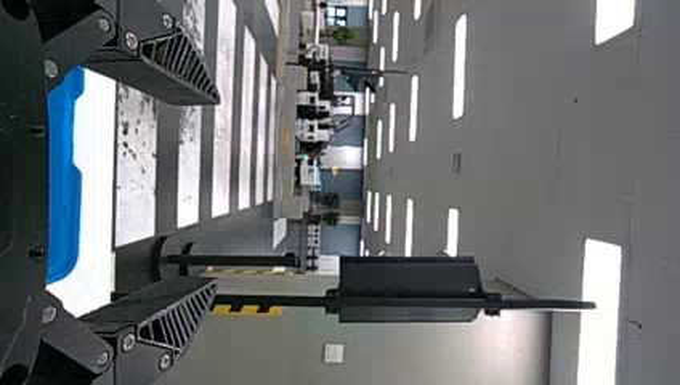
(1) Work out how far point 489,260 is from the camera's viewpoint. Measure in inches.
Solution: 136.3 inches
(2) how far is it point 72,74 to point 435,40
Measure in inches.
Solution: 237.7 inches
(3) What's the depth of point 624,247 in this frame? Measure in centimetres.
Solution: 185.1 centimetres
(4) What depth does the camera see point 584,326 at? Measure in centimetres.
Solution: 212.1 centimetres
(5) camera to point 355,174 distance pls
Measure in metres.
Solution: 13.270 metres
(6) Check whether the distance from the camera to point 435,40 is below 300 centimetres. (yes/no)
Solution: no
